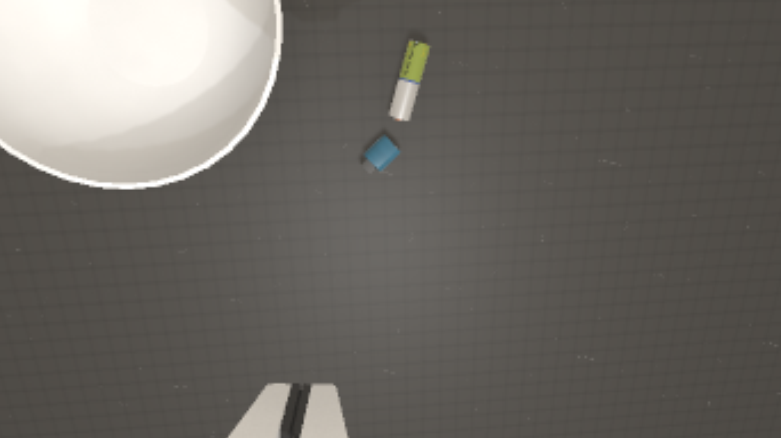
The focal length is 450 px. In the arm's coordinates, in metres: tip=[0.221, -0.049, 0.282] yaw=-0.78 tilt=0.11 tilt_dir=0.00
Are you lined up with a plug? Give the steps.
Plug: at (380, 156)
Where the gripper would land: (330, 180)
Gap right in the picture ≈ 0.035 m
Gap up in the picture ≈ 0.020 m
Picture right, in the arm's axes = (cos(yaw), sin(yaw)) = (cos(-0.78), sin(-0.78)) = (0.711, -0.703)
Picture up, in the arm's axes = (-sin(yaw), cos(yaw)) = (0.703, 0.711)
Move = gap right * picture right + gap up * picture up = 0.035 * (0.711, -0.703) + 0.020 * (0.703, 0.711) = (0.039, -0.010) m
Goal = tip + move = (0.221, -0.049) + (0.039, -0.010) = (0.260, -0.059) m
Distance to move = sqrt(0.039^2 + (-0.010)^2) = 0.040 m
Lined up (within 0.02 m)? 0.040 >= 0.02, so no
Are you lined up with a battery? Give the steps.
Battery: at (409, 80)
Where the gripper would land: (330, 180)
Gap right in the picture ≈ 0.053 m
Gap up in the picture ≈ 0.070 m
Picture right, in the arm's axes = (cos(yaw), sin(yaw)) = (cos(-0.78), sin(-0.78)) = (0.711, -0.703)
Picture up, in the arm's axes = (-sin(yaw), cos(yaw)) = (0.703, 0.711)
Move = gap right * picture right + gap up * picture up = 0.053 * (0.711, -0.703) + 0.070 * (0.703, 0.711) = (0.087, 0.013) m
Goal = tip + move = (0.221, -0.049) + (0.087, 0.013) = (0.308, -0.036) m
Distance to move = sqrt(0.087^2 + 0.013^2) = 0.088 m
Lined up (within 0.02 m)? 0.088 >= 0.02, so no
